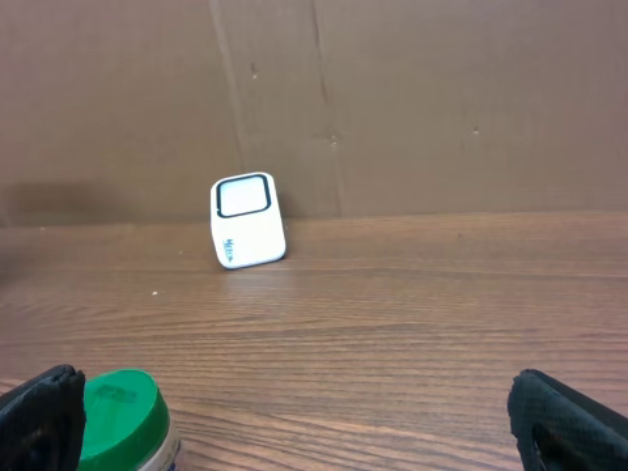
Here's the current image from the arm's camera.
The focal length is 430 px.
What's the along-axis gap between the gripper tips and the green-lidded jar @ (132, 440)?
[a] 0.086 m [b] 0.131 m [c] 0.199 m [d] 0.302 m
[a] 0.086 m
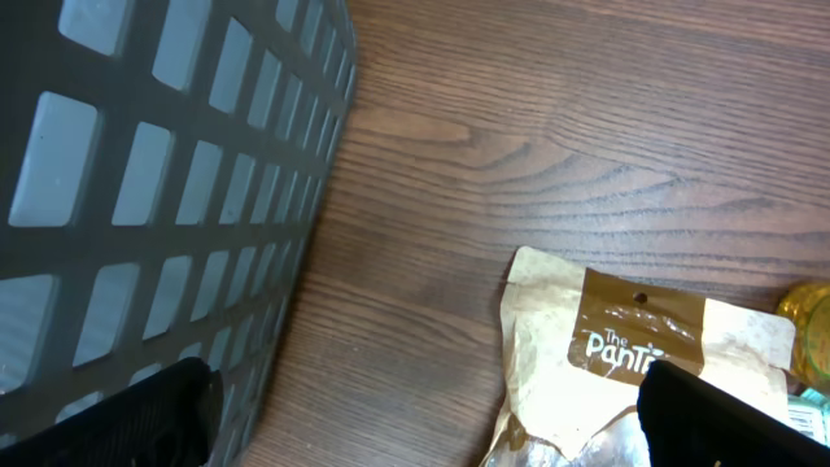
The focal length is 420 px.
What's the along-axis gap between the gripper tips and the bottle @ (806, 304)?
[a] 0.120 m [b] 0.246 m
[a] 0.120 m
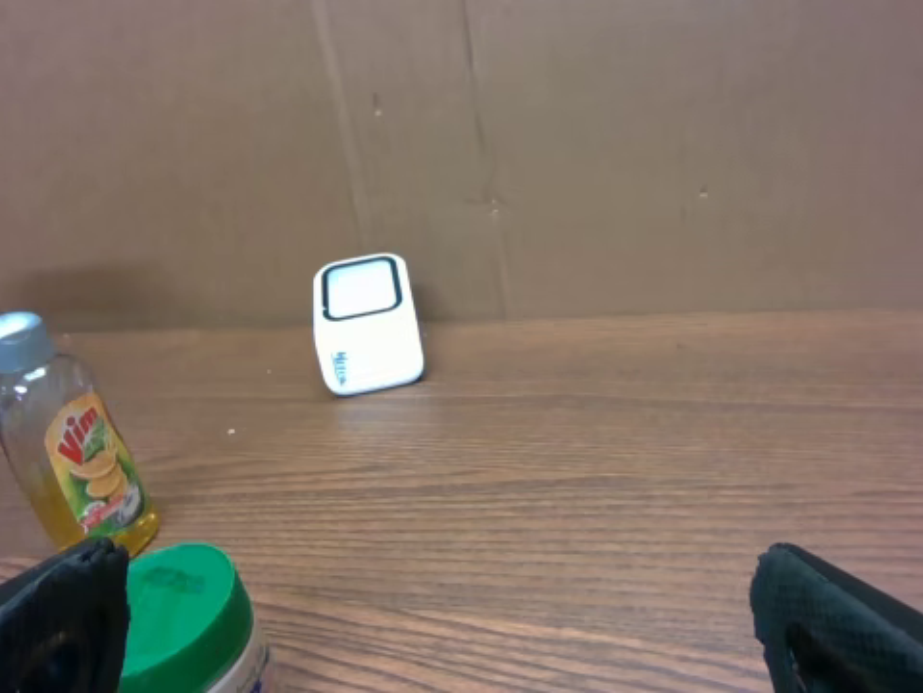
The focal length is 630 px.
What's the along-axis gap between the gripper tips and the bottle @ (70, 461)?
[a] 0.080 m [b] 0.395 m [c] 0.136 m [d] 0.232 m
[d] 0.232 m
